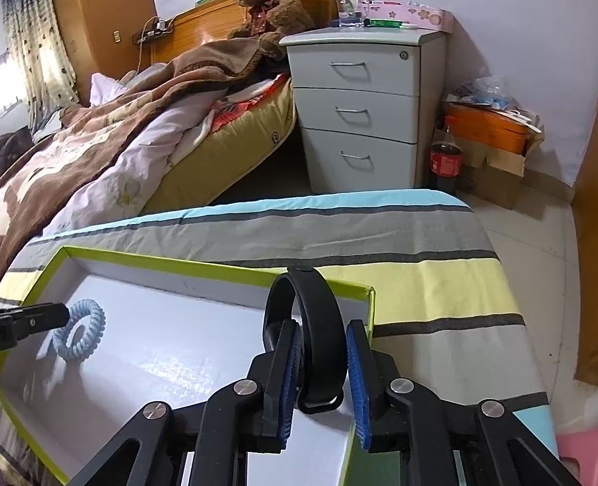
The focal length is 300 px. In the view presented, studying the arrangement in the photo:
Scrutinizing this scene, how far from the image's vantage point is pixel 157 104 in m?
0.671

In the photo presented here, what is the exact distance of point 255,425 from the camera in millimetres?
66

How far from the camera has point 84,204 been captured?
0.473 meters

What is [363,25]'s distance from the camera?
755 millimetres

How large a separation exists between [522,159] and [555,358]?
2.012 ft

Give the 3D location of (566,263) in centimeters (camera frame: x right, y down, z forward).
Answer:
(86.1, 5.7, 67.7)

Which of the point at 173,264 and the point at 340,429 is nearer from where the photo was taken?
the point at 340,429

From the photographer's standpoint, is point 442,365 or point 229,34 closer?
point 442,365

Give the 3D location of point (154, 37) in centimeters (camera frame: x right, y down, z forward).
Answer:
(-97.6, -135.3, 145.3)

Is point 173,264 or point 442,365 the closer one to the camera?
point 442,365

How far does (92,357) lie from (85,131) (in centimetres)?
132.3

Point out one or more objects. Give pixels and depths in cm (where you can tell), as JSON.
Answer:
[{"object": "cola bottle", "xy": [446, 157], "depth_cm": 80.2}, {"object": "black band bracelet", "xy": [318, 317]}]

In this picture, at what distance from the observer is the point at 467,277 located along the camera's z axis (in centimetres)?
16.6

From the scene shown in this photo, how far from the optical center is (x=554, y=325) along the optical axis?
1.818 ft

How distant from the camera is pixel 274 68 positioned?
880 mm

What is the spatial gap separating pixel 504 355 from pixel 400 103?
72.2cm

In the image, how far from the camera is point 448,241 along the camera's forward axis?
0.190 m

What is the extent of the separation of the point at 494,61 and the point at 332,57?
63.0cm
